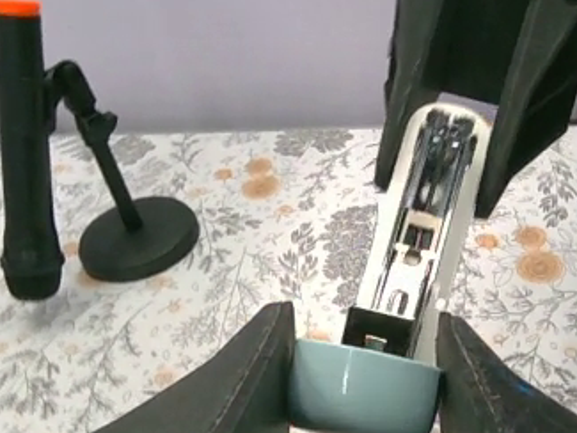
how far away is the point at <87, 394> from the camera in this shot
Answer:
~56 centimeters
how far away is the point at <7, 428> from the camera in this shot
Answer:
~54 centimeters
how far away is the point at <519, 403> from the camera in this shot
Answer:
~9 centimeters
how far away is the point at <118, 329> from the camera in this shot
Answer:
~61 centimeters
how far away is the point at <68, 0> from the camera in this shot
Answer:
~85 centimeters
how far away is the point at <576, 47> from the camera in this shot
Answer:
~23 centimeters
